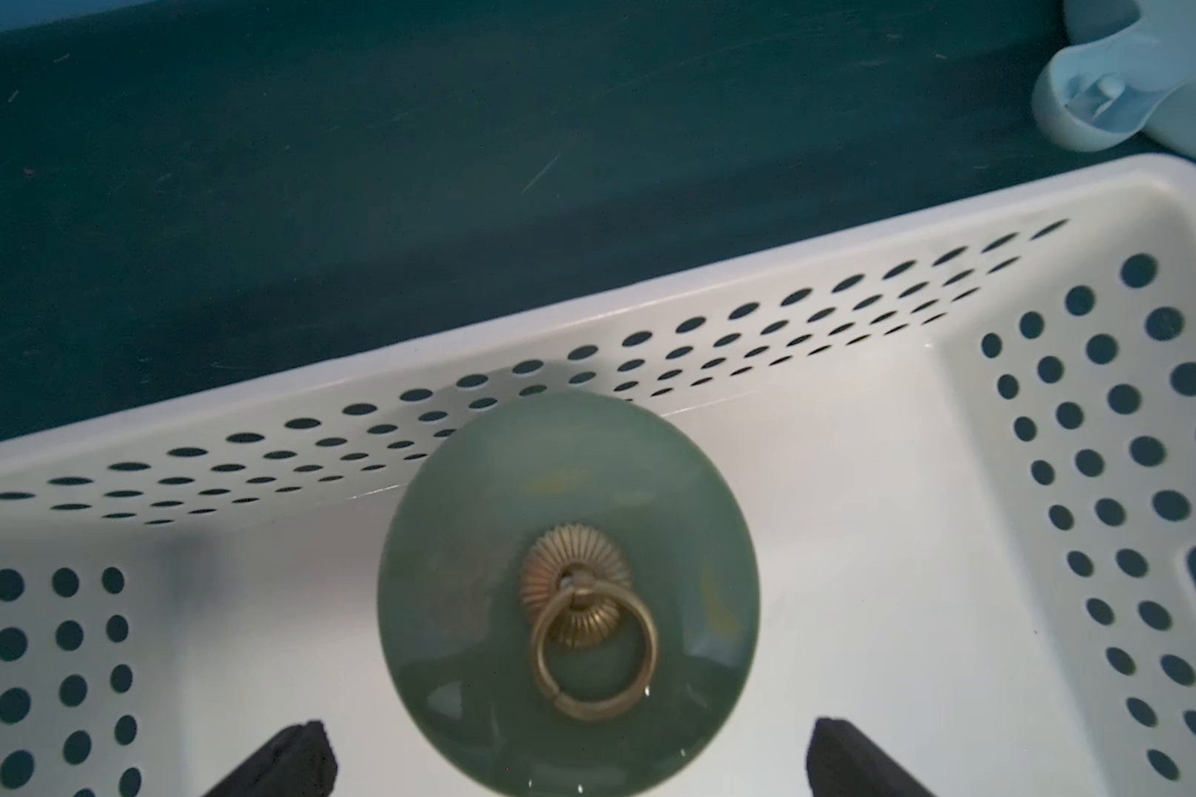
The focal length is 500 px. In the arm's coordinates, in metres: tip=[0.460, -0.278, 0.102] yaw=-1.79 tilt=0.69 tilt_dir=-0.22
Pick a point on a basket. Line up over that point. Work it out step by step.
Basket: at (979, 392)
Where the gripper would land: (573, 728)
Gap right in the picture ≈ 0.149 m
Gap up in the picture ≈ 0.084 m
Picture right, in the arm's axes = (cos(yaw), sin(yaw)) = (cos(-1.79), sin(-1.79)) = (-0.217, -0.976)
Picture up, in the arm's axes = (-sin(yaw), cos(yaw)) = (0.976, -0.217)
Move = gap right · picture right + gap up · picture up = 0.149 · (-0.217, -0.976) + 0.084 · (0.976, -0.217) = (0.050, -0.164) m
Target = tip + move = (0.460, -0.278) + (0.050, -0.164) = (0.510, -0.442) m
Length of the move = √(0.050² + (-0.164)²) = 0.171 m
Lined up before moving (within 0.02 m)? 0.171 ≥ 0.02, so no
